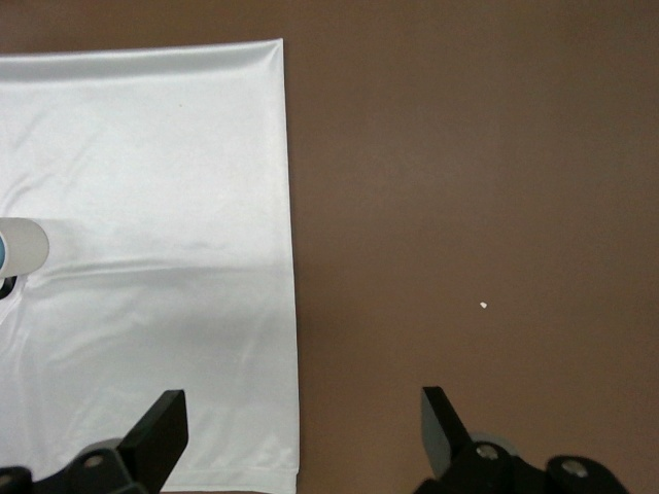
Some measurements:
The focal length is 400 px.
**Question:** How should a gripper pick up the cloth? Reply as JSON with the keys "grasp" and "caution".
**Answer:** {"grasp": "pinch a free corner or edge and lift slowly", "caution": "move the object resting on it first so it doesn't get dragged or tipped"}

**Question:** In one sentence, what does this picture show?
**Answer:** A white cloth lies on a brown surface with a white rounded object partly visible at the left edge, a tiny white speck on the right, and two black gripper fingers at the bottom.

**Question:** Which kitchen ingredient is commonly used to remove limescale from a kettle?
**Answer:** Vinegar (or lemon juice)

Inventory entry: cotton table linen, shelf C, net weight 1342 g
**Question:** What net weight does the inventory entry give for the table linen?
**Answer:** 1342 g

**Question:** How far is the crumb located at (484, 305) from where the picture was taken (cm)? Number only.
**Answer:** 61.4

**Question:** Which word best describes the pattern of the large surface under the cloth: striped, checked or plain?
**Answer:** Plain

